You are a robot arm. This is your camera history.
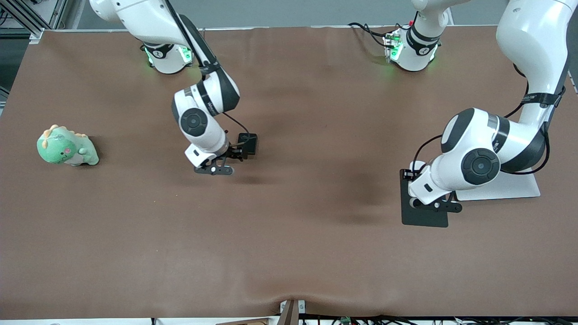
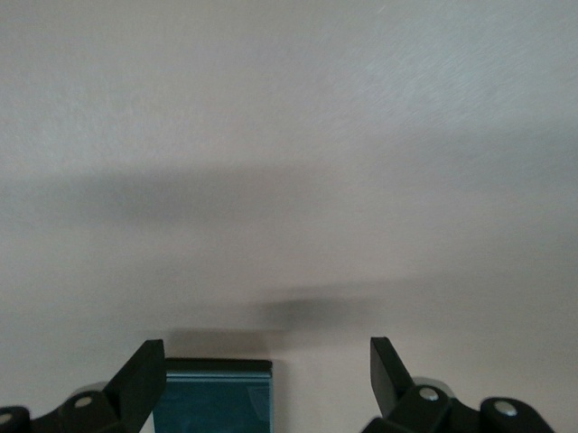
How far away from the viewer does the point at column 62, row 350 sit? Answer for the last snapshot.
21.4 cm.
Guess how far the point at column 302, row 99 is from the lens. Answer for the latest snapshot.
18.0 cm.
